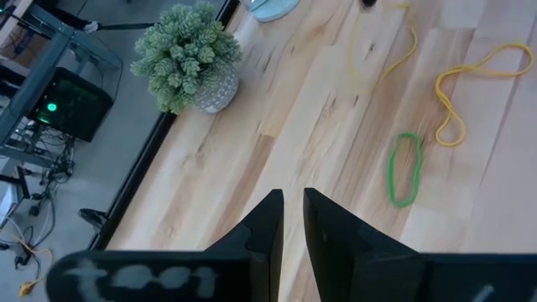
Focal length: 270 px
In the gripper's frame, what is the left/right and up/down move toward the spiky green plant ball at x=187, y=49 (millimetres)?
left 116 mm / up 62 mm

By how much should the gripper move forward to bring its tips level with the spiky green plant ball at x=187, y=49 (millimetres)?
269 mm

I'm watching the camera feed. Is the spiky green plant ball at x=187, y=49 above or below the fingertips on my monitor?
above

